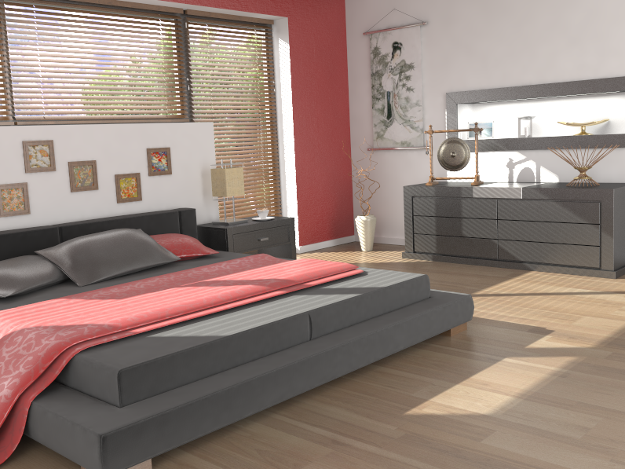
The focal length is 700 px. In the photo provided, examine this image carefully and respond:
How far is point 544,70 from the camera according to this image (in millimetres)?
5429

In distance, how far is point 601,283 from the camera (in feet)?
15.0

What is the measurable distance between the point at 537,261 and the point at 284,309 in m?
2.72

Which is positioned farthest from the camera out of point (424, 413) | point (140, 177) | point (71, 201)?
point (140, 177)

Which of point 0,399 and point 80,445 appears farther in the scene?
point 0,399

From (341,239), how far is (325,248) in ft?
0.88

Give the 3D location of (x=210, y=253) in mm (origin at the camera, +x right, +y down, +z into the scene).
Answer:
(-652, 120, 4424)

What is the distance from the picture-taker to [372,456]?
7.48 feet

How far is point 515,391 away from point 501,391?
0.05 m

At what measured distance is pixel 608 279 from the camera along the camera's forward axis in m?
4.71

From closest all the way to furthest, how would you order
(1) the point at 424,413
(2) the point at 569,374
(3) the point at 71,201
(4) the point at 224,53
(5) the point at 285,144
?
(1) the point at 424,413, (2) the point at 569,374, (3) the point at 71,201, (4) the point at 224,53, (5) the point at 285,144

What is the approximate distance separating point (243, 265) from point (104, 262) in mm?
770

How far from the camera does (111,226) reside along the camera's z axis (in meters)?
4.61

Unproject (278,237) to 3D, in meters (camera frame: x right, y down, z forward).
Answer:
(-0.27, 0.02, 5.41)

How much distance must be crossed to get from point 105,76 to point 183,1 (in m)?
0.84

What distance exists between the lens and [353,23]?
260 inches

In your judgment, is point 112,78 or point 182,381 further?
point 112,78

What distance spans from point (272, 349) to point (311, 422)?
1.19ft

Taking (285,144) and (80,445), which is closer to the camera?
(80,445)

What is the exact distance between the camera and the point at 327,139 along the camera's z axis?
6570 millimetres

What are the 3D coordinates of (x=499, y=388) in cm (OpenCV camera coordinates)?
(75, 62, 282)

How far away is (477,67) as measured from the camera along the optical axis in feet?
19.1

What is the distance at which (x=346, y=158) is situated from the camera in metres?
6.80
